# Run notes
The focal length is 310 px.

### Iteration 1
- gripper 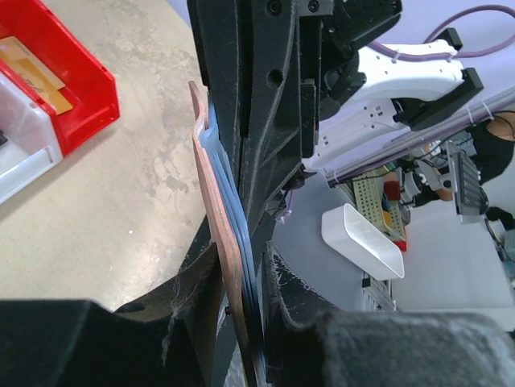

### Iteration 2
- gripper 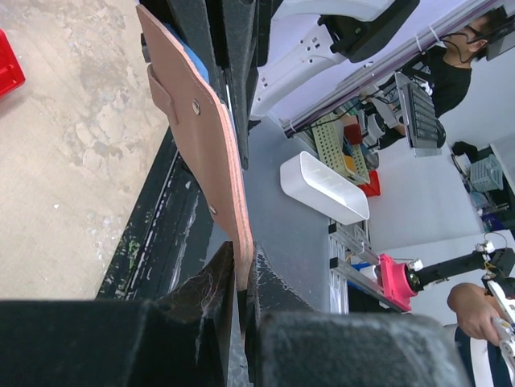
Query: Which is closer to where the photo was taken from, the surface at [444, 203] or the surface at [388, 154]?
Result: surface at [444, 203]
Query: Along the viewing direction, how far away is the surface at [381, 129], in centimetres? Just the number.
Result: 152
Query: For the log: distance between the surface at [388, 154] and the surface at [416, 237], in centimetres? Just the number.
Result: 112
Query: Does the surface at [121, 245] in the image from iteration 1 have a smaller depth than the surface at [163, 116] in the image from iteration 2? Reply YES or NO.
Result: YES.
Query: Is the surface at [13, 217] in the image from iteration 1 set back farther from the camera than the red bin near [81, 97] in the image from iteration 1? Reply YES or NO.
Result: NO.
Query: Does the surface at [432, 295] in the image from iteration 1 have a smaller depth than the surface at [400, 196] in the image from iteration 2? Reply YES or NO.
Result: YES.
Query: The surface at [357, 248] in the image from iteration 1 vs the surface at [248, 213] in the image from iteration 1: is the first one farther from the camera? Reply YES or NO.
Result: YES.
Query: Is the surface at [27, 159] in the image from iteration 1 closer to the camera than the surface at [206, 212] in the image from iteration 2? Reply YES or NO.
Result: YES.
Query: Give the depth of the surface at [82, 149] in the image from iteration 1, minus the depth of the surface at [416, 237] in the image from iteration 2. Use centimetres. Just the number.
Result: -238
